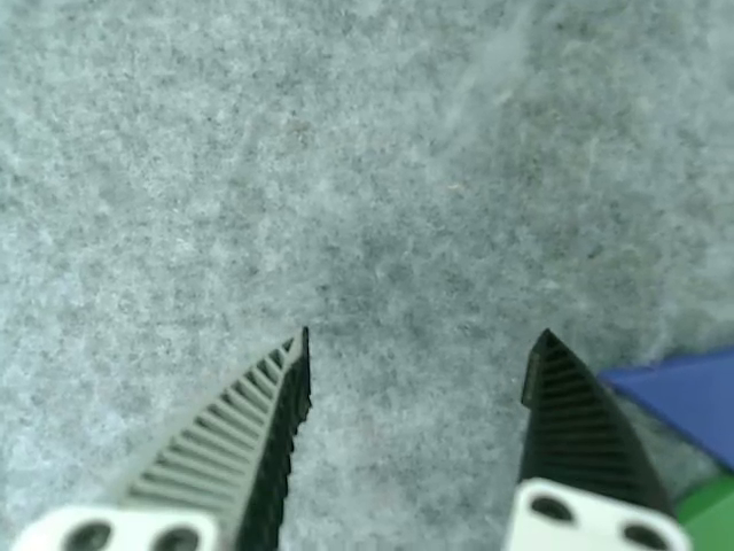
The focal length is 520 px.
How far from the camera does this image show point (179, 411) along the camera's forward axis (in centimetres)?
14.3

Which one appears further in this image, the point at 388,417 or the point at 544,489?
the point at 388,417

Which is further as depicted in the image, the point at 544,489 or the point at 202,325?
the point at 202,325

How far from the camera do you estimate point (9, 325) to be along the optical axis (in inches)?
5.52

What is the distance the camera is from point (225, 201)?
13.5 centimetres

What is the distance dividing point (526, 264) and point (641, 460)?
6.0 centimetres

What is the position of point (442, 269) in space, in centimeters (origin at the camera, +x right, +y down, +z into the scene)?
(2.0, -0.2, 13.7)

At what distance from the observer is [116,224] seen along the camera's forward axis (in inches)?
5.35

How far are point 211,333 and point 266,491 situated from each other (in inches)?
2.52

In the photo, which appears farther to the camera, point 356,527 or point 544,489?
point 356,527

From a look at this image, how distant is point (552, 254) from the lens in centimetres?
13.7

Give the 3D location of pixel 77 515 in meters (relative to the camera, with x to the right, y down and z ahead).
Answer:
(-0.039, 0.032, 0.070)

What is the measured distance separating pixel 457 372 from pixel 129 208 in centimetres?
9.7

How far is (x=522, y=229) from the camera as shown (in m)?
0.136

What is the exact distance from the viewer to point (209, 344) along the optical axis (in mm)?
141

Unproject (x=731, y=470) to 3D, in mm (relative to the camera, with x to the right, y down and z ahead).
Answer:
(100, 53, 141)

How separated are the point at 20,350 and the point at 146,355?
3.4 centimetres

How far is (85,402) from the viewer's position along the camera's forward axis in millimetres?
143

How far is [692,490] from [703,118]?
10.1 cm

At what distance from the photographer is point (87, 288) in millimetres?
139

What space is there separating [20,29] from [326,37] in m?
0.077
